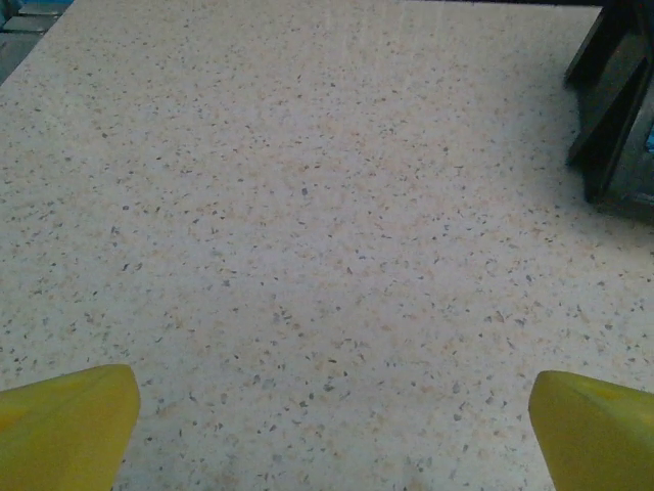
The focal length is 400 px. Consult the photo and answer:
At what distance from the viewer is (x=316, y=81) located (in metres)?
0.290

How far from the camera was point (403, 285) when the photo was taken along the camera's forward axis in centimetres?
19.4

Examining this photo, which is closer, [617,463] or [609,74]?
[617,463]

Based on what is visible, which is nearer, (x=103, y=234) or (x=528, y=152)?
(x=103, y=234)

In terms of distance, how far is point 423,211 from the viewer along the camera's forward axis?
22.1cm

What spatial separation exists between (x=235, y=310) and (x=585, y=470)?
14.4 cm

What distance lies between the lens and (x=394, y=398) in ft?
0.537

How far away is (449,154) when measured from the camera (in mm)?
248

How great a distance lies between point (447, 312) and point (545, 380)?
0.099m

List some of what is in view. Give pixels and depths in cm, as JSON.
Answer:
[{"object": "black bin", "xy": [613, 102], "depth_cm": 19.9}]

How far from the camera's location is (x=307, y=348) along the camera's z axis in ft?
0.575

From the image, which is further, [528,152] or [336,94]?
[336,94]

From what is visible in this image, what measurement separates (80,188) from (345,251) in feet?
0.515

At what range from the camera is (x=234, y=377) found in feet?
0.548

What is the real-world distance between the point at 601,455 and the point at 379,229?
0.498 ft

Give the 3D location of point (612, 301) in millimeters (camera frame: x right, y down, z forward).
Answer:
(139, 27, 191)

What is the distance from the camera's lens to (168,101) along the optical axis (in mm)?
273

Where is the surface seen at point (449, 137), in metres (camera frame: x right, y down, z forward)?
(0.079, -0.070, 0.258)
